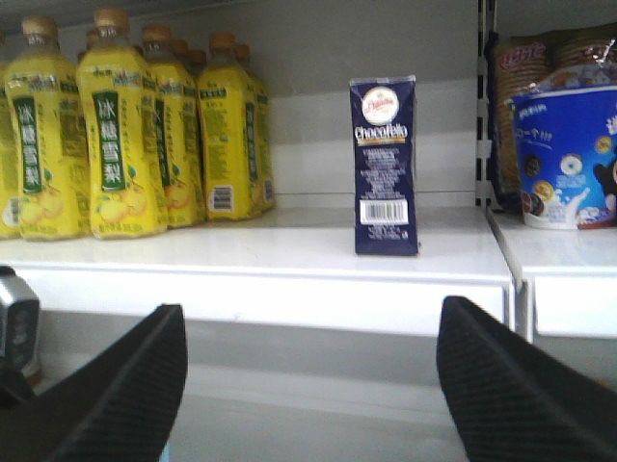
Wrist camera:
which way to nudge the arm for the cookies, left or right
right

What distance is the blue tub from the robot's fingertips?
0.313 metres

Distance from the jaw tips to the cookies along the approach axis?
0.198 metres

